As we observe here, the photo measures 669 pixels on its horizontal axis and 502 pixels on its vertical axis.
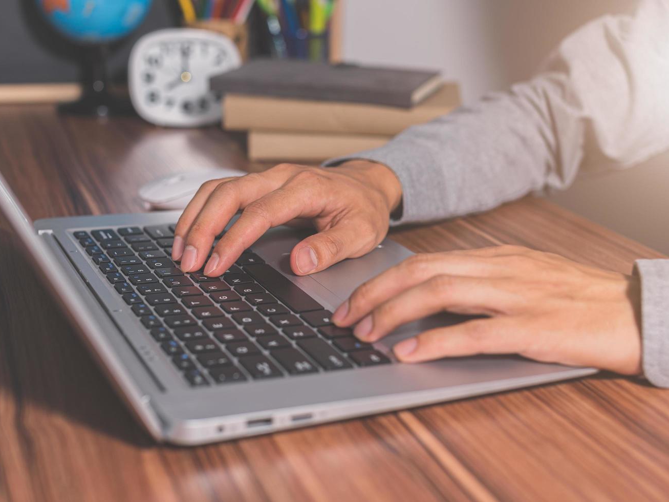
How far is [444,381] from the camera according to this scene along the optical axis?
485 millimetres

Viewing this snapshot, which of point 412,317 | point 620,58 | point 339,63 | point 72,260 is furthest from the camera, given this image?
point 339,63

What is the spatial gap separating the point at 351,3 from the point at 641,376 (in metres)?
1.56

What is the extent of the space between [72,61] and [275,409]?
4.34 feet

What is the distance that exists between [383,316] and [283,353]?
8 centimetres

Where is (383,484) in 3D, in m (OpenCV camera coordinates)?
(0.03, 0.12, 0.41)

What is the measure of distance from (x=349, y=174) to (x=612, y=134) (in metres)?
0.42

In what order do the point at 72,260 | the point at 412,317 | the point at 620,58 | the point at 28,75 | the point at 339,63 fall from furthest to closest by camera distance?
the point at 28,75
the point at 339,63
the point at 620,58
the point at 72,260
the point at 412,317

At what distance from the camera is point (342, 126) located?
3.64 ft

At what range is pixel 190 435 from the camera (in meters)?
0.41

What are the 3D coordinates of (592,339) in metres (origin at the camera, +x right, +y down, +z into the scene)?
(0.18, 0.06, 0.53)

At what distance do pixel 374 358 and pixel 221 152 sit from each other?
75 centimetres

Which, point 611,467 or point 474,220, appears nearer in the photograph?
point 611,467

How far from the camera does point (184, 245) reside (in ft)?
2.19

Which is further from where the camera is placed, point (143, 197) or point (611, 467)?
point (143, 197)

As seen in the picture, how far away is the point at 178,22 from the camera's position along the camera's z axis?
1630mm

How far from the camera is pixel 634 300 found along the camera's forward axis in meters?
0.57

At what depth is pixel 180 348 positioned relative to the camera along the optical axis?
0.48 metres

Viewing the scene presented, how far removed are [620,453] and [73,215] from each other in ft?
2.07

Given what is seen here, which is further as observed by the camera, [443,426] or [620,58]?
[620,58]

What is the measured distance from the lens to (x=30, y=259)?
1.45 feet

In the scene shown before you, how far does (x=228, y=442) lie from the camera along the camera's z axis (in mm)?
438

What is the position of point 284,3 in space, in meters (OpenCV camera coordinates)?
(-0.10, -0.49, 1.52)
